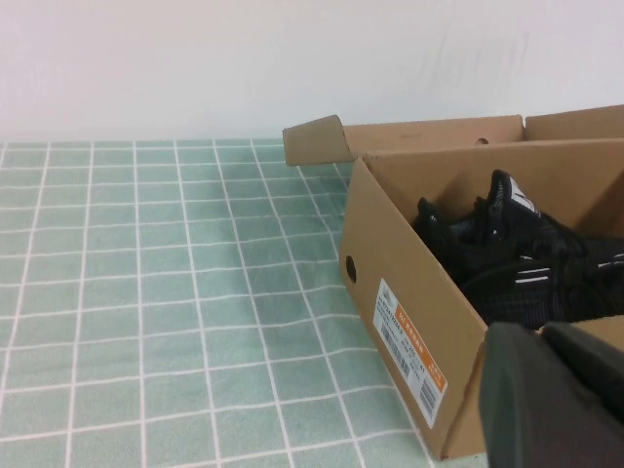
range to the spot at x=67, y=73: 25.6 inches
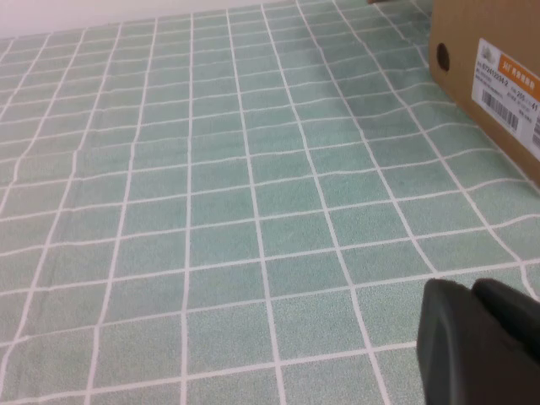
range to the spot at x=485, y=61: 14.9 inches
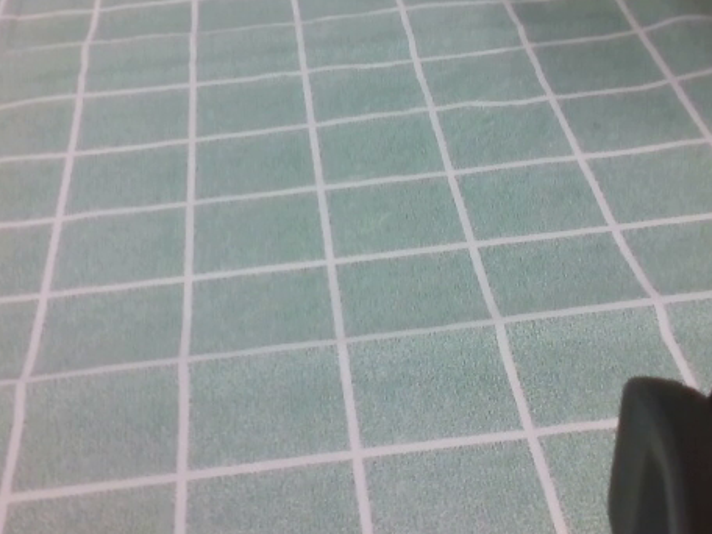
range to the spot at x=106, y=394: 10.9 inches
